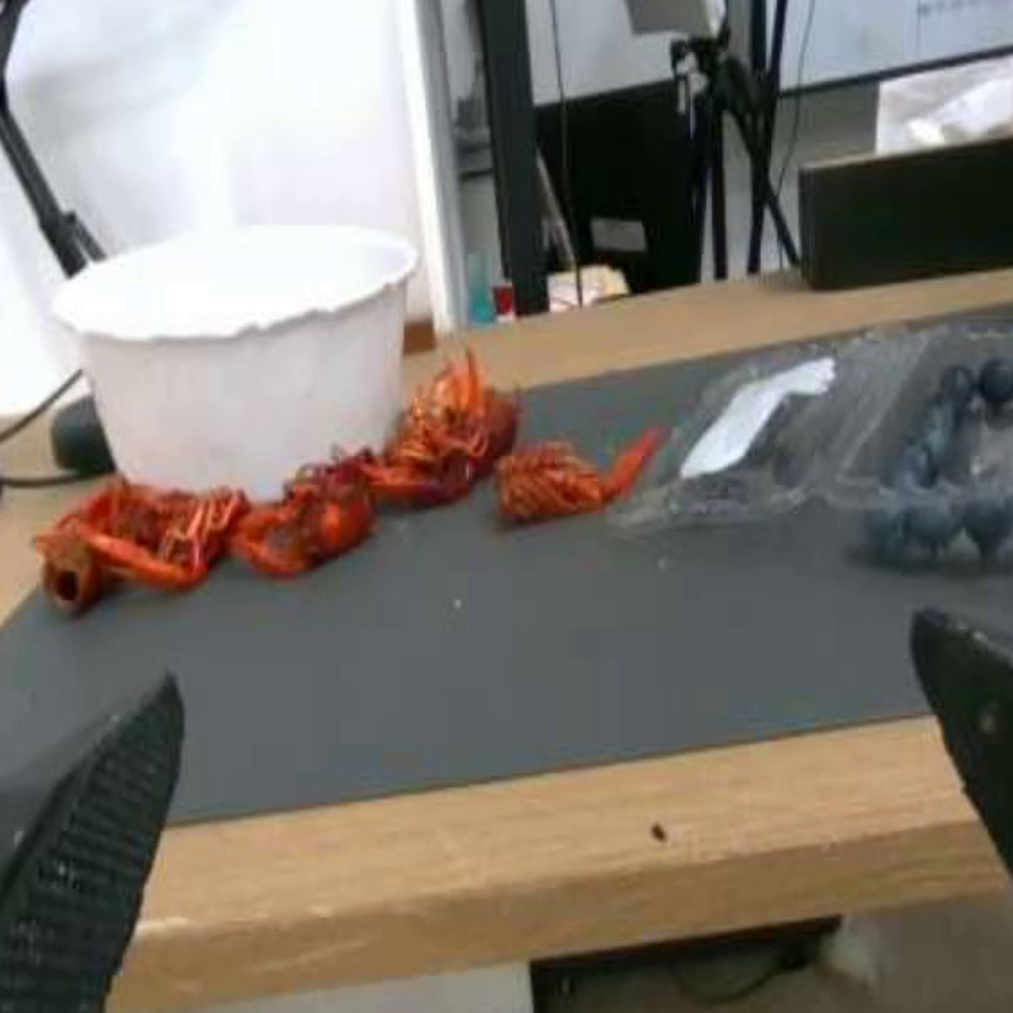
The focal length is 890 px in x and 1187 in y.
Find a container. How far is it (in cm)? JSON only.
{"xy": [237, 348], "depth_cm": 47.4}
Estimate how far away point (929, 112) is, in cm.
73.5
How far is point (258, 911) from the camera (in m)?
0.26
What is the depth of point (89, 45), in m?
0.79
